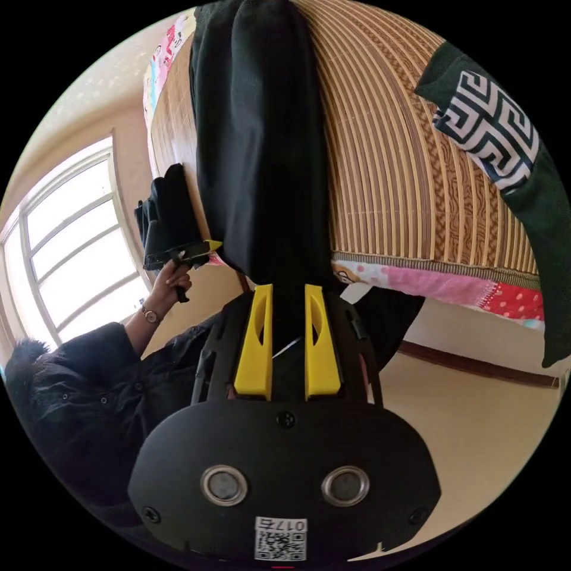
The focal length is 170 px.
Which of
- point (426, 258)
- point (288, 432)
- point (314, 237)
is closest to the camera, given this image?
point (288, 432)

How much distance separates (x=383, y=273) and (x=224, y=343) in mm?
154

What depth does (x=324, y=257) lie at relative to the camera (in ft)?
0.613

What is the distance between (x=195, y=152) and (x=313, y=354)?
47.8 cm

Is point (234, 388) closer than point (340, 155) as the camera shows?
Yes

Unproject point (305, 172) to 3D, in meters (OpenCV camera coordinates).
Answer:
(0.018, -0.121, 0.145)

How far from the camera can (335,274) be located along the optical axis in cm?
20.6

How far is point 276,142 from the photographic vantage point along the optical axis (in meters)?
0.136

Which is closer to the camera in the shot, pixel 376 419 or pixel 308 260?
pixel 376 419

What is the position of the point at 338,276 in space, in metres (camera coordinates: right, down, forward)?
(0.065, -0.019, 0.204)

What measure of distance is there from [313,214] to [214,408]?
7.09 inches

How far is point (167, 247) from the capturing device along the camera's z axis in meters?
0.408

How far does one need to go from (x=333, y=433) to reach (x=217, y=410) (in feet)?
0.127

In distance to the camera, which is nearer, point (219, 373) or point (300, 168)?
point (219, 373)

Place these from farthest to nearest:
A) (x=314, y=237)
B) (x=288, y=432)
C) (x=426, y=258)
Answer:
(x=314, y=237) → (x=426, y=258) → (x=288, y=432)

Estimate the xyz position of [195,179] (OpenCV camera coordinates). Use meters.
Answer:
(-0.241, -0.293, 0.341)

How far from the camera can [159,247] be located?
0.392m

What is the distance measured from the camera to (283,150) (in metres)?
0.140

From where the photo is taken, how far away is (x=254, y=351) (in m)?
0.073

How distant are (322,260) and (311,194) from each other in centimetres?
7.5

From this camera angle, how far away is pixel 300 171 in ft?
0.484

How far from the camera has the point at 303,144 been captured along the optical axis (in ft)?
0.417
